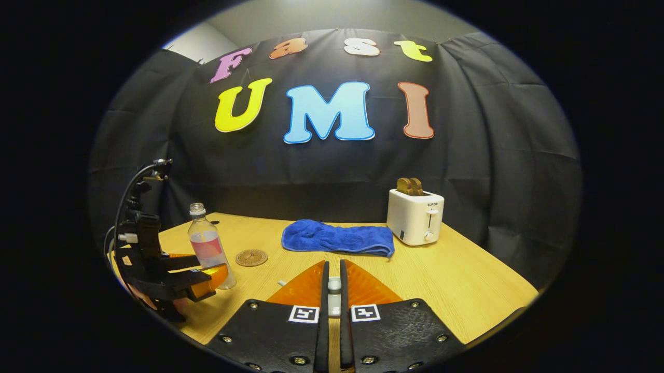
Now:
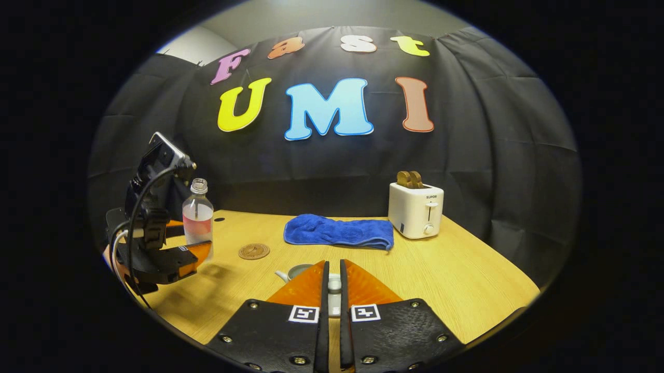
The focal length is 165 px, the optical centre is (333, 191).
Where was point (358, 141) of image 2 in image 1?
[358, 146]
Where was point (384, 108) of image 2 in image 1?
[385, 113]
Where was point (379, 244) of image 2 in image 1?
[380, 251]
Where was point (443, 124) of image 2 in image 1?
[443, 130]
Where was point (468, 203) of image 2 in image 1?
[465, 210]
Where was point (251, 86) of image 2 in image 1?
[251, 86]
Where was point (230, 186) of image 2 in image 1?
[226, 189]
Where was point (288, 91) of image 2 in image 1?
[289, 92]
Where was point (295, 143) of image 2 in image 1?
[294, 147]
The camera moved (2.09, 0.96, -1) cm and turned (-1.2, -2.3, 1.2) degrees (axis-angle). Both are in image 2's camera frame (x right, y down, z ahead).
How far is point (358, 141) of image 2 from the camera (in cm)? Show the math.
Match in image 1: (358, 146)
Lens distortion: too large to triangulate
Depth ≈ 59.8 cm
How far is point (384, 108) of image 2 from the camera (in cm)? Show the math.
Match in image 1: (385, 113)
Lens distortion: too large to triangulate
Depth ≈ 56.1 cm
